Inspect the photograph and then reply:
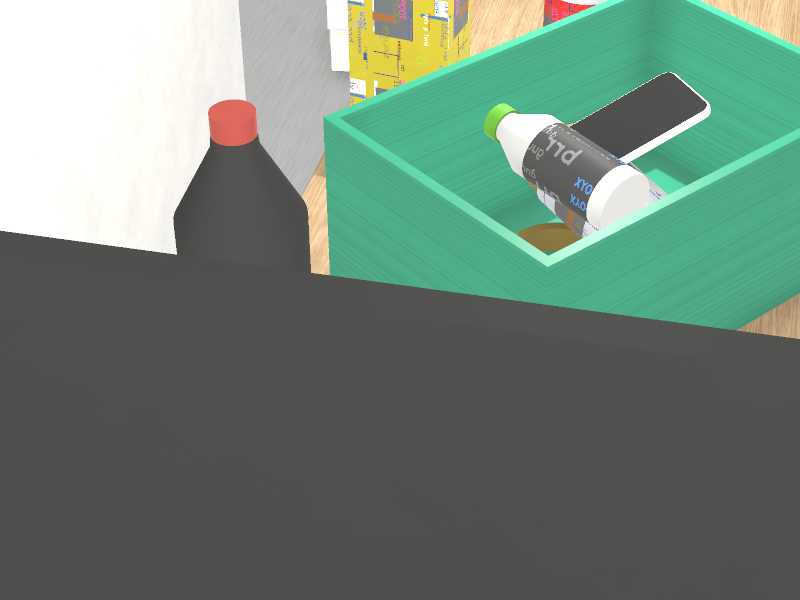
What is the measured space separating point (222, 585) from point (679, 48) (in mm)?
841

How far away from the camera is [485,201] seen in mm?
1414

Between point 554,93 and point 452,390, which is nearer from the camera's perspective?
point 452,390

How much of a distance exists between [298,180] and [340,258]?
1285 mm

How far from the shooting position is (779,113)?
1366 mm

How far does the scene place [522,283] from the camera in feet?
3.66

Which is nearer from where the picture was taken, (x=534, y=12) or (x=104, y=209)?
(x=534, y=12)

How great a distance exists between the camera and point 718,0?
69.72 inches

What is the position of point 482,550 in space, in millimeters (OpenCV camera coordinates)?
(37, 112, 701)

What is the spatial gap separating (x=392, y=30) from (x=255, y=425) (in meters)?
0.83

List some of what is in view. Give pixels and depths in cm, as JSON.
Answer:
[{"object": "bottle", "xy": [568, 166], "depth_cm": 121.1}]

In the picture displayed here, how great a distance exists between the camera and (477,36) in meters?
1.71

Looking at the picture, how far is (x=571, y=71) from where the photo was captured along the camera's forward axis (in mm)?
1403

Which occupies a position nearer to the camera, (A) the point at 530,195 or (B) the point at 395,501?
(B) the point at 395,501

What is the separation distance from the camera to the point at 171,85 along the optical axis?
2.11 meters

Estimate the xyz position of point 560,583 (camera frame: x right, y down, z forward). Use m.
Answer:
(0.072, 0.127, 0.702)

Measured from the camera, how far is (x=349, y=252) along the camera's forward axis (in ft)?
4.26
